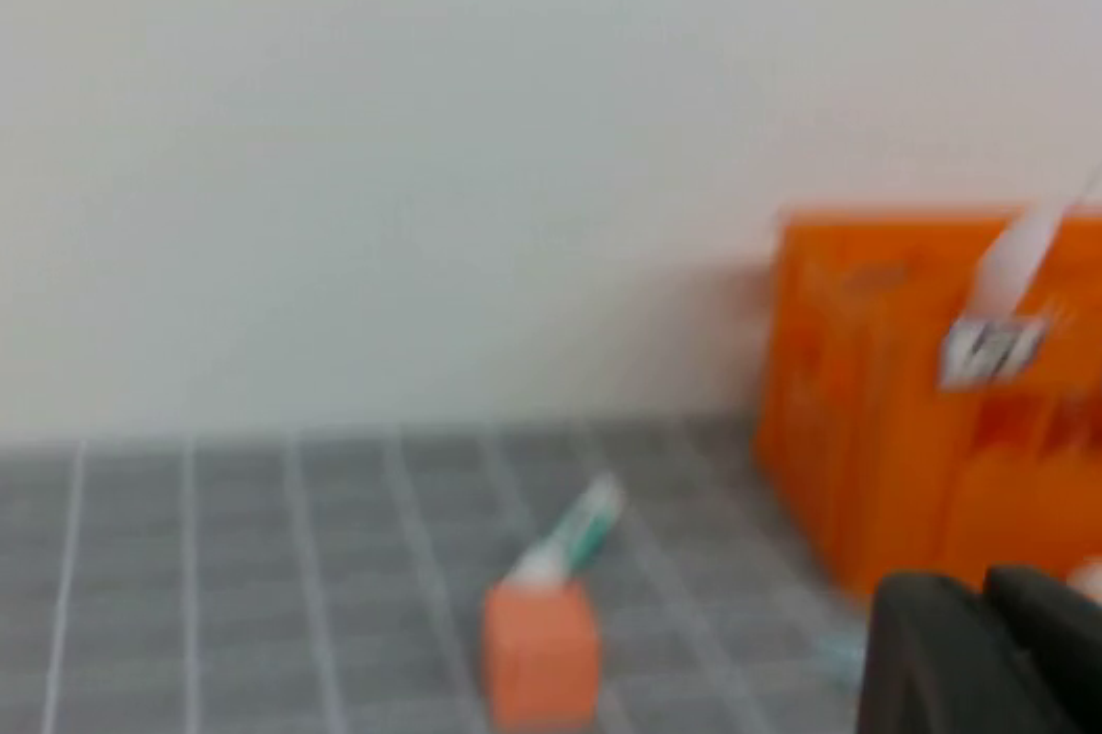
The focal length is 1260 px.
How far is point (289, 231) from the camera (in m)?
0.610
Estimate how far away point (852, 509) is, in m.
0.530
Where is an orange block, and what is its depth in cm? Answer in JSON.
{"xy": [544, 651], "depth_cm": 44.6}
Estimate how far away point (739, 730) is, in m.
0.465
